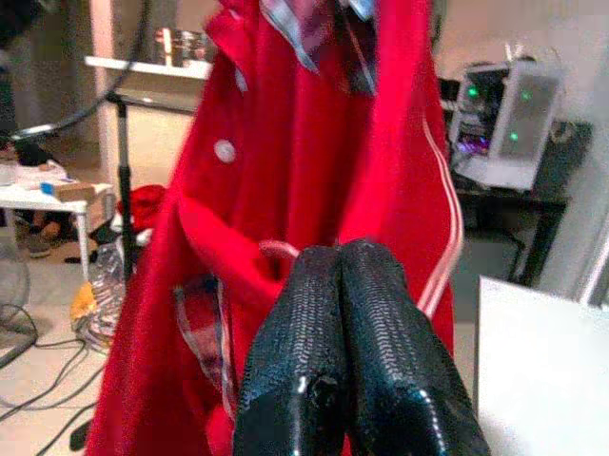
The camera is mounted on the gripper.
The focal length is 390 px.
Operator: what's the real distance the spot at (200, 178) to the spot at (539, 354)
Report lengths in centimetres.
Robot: about 42.8 cm
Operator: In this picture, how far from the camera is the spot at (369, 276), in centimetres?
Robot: about 7.2 cm
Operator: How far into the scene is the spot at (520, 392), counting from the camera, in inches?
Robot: about 14.4 in
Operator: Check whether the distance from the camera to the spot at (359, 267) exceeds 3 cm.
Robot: yes
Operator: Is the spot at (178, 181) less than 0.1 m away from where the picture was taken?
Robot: no
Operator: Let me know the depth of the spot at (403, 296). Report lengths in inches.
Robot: about 2.7 in
